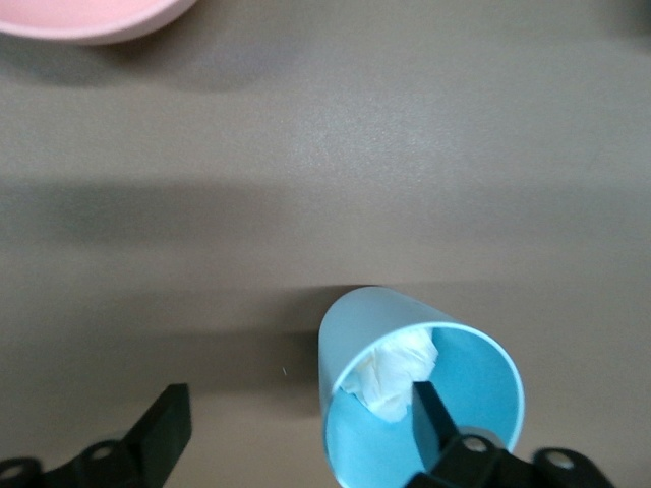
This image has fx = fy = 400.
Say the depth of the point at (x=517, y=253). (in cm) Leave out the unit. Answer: 22.1
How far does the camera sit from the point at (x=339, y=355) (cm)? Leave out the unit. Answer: 15.3
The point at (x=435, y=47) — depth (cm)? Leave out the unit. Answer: 19.4
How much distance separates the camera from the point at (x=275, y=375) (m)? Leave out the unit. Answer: 0.212
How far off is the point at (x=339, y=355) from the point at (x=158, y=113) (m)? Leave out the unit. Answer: 0.135
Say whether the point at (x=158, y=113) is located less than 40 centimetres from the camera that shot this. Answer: yep
